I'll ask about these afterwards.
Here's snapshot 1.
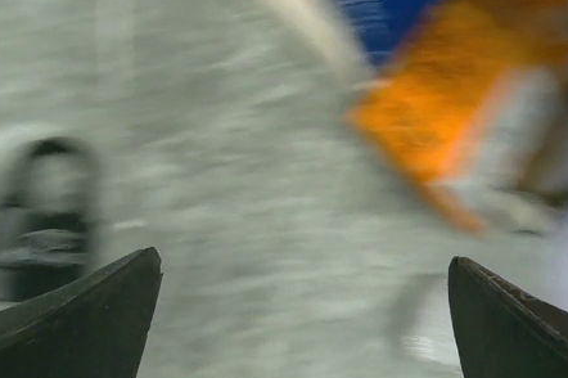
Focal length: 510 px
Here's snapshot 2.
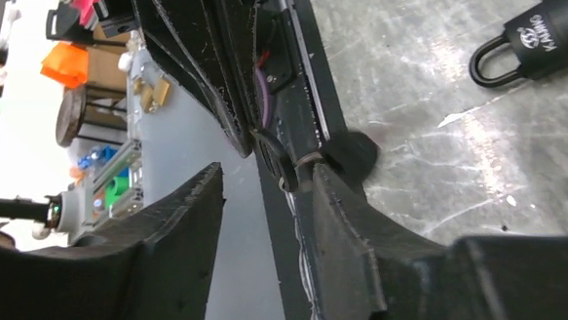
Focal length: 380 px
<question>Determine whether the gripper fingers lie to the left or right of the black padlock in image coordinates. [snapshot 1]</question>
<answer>Right.</answer>
